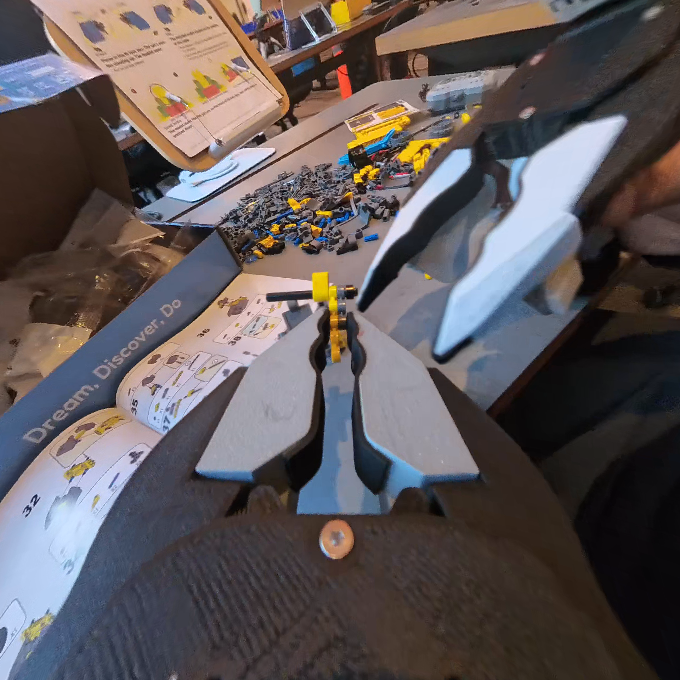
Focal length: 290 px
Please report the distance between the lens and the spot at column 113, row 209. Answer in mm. It's about 314 mm away.
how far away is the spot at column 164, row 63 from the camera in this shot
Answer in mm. It's roughly 444 mm from the lens.
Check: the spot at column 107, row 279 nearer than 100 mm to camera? No
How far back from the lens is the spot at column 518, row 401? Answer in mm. The camera is 294 mm from the spot at column 518, row 401.
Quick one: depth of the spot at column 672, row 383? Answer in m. 0.221 m.
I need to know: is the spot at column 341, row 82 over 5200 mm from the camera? No
